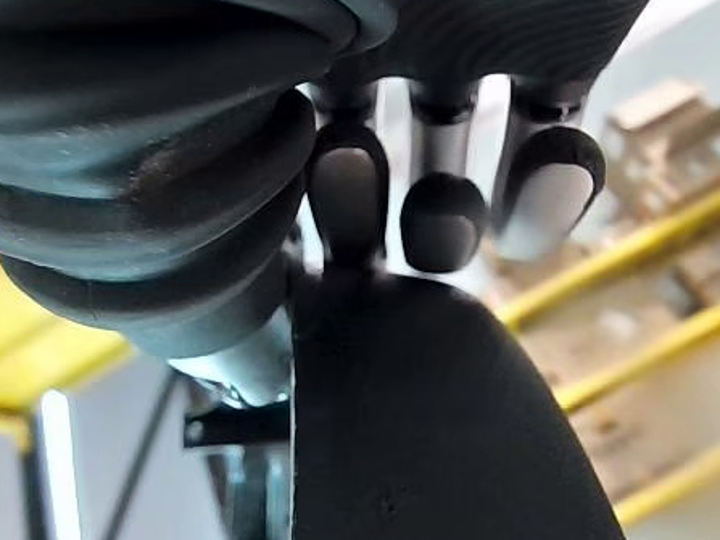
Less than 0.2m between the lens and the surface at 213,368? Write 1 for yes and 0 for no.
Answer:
1
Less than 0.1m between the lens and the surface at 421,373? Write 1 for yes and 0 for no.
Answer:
1
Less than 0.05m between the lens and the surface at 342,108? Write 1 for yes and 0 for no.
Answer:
0
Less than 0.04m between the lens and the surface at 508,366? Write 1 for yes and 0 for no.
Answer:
0
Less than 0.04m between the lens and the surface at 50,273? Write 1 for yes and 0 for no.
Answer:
0
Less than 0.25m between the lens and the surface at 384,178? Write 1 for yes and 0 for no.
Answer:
1
